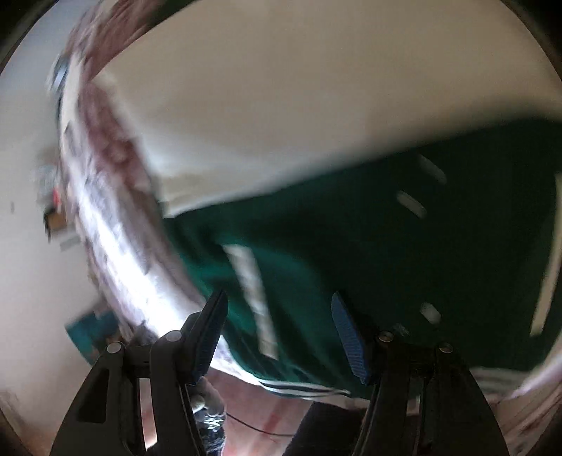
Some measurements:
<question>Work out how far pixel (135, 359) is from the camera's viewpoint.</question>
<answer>~6.1 cm</answer>
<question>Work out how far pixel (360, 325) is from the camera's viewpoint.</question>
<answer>~8.5 cm</answer>
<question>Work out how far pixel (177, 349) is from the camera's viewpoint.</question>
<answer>~6.7 cm</answer>
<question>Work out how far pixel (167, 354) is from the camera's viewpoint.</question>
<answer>~6.3 cm</answer>
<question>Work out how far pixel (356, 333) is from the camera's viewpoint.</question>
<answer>~8.0 cm</answer>
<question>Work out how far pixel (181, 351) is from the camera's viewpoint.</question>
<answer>~6.8 cm</answer>
